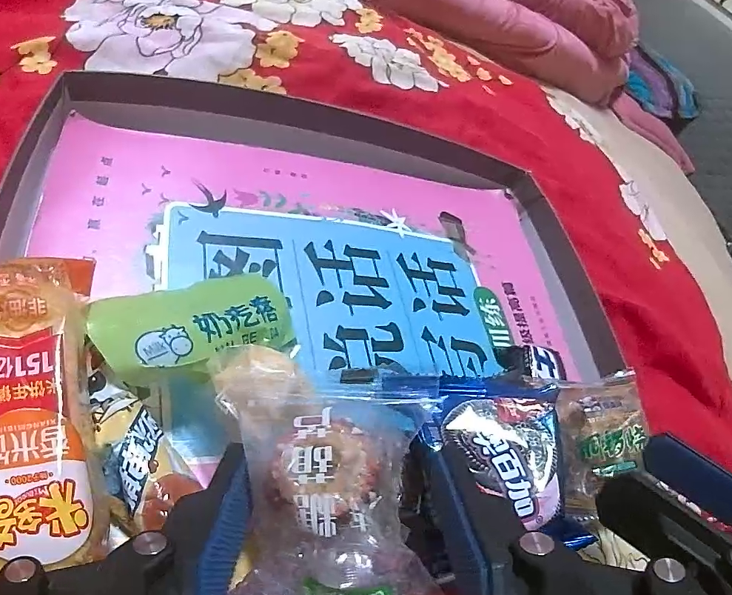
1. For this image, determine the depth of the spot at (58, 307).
About 9.8 cm.
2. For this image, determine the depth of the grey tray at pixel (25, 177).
About 14.4 cm.
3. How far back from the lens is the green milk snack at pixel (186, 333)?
About 13.5 cm.
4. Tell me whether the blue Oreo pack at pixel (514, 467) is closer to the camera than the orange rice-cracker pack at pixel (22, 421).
No.
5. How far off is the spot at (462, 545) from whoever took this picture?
About 8.0 cm.
